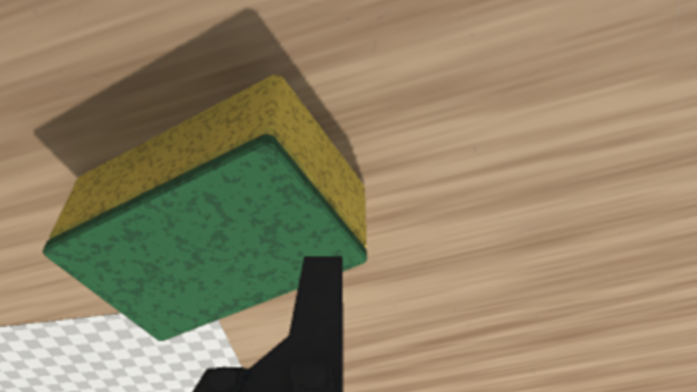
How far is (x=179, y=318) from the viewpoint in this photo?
9.75 inches

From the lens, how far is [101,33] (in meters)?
0.21

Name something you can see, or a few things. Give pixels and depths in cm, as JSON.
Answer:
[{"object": "sponge", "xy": [212, 214], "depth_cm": 21.0}]

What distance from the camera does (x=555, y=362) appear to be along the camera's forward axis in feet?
1.12

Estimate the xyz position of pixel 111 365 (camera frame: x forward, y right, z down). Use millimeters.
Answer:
(341, -126, 90)

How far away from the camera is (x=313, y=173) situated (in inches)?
8.33

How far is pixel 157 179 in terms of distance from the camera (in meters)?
0.21

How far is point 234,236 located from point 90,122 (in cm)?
7.2

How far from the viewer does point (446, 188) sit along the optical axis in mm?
257

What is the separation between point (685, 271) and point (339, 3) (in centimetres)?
20.4

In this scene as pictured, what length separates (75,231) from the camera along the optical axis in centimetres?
21.8

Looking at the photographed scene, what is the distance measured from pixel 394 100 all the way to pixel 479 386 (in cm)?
19.8

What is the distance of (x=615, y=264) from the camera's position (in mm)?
288

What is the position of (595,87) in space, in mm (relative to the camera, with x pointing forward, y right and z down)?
(225, 87, -38)
